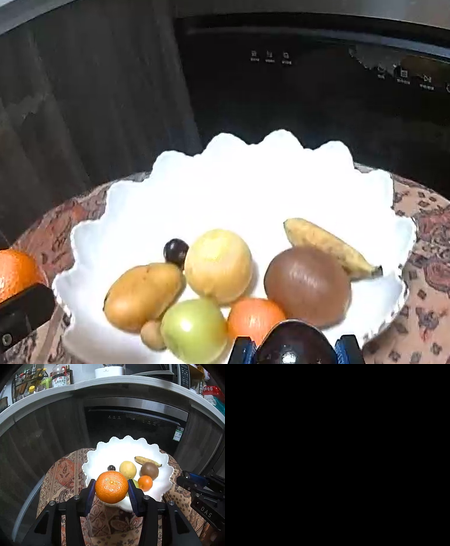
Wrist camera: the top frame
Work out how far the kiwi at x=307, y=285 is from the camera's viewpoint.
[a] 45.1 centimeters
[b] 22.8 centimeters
b
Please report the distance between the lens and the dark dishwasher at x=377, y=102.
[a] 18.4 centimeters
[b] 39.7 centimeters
b
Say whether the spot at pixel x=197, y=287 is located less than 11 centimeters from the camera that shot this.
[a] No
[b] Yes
a
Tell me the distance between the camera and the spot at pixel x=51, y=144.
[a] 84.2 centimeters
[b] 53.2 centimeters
b
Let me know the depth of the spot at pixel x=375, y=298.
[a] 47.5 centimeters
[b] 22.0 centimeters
b
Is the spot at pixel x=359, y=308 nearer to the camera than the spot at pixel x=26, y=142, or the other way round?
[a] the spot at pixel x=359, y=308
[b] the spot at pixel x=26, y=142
a
